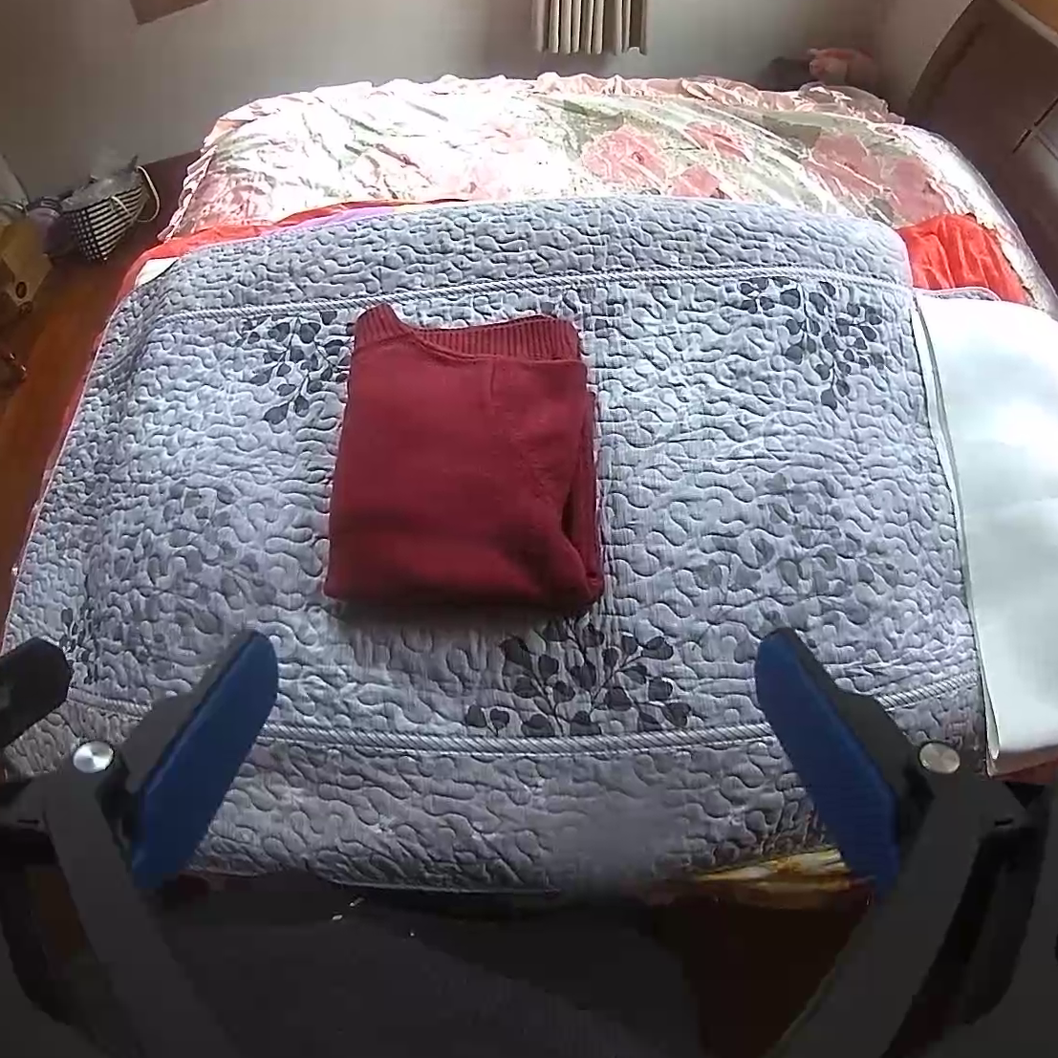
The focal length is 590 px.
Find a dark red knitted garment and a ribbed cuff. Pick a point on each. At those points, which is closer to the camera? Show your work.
Dark red knitted garment: pixel (464, 475), depth ≈ 49.1 cm
Ribbed cuff: pixel (538, 337), depth ≈ 58.2 cm
Compare the depths: 49.1 < 58.2
Closer: dark red knitted garment
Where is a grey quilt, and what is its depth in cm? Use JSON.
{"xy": [771, 480], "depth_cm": 52.3}
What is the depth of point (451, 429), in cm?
51.1
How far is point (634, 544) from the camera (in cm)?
50.6
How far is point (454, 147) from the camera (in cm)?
115.9
